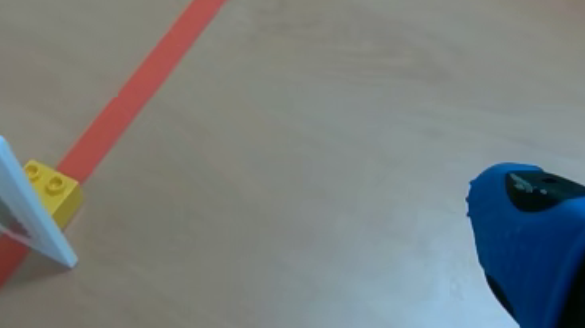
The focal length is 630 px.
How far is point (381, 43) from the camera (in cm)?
41.1
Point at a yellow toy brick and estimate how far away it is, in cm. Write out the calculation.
Pixel: (61, 193)
Edges: (35, 160), (74, 213)
Size in the image = sqrt((74 - 35)**2 + (213 - 160)**2) = 66 px
Physical size ~ 3.6 cm
Distance = focal length * physical size / size in the image = 630 * 3.6 / 66 = 34.4 cm
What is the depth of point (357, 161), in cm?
36.8
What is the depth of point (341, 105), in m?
0.387
